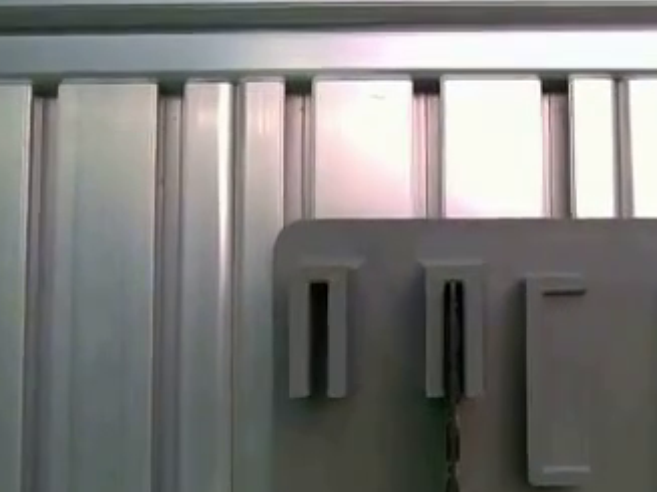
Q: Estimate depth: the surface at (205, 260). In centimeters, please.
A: About 24.7 cm from the camera.
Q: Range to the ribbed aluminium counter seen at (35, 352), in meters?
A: About 0.250 m from the camera.
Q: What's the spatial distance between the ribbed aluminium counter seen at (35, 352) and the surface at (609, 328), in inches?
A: Just about 6.8 in.
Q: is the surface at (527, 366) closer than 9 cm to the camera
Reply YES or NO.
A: NO.
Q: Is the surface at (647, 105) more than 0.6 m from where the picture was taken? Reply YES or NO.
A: NO.
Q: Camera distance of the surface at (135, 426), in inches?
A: I'd say 9.7 in.
